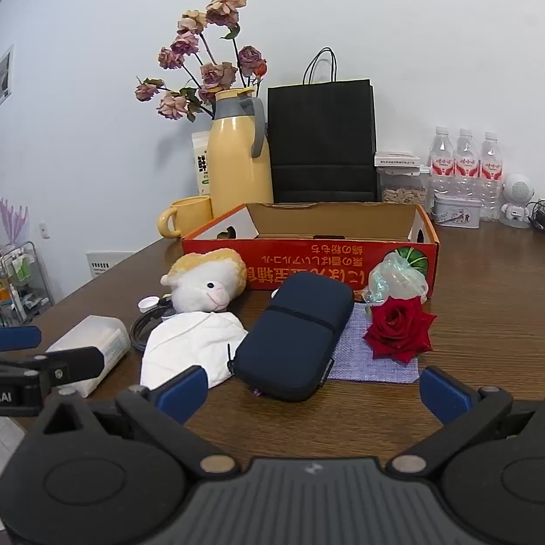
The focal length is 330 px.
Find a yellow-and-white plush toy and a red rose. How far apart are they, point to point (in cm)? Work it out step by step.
Yellow-and-white plush toy: pixel (208, 280), depth ≈ 31.1 cm
Red rose: pixel (398, 332), depth ≈ 25.4 cm
Offset across the image ≈ 17.7 cm
Depth offset = 31.1 - 25.4 = 5.7 cm
Distance = √(offset across the image² + depth offset²) = √(17.7² + 5.7²) = 18.6 cm
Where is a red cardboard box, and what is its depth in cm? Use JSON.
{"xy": [340, 241], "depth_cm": 36.7}
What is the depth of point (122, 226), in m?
1.09
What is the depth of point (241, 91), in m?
0.56
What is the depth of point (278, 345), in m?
0.26
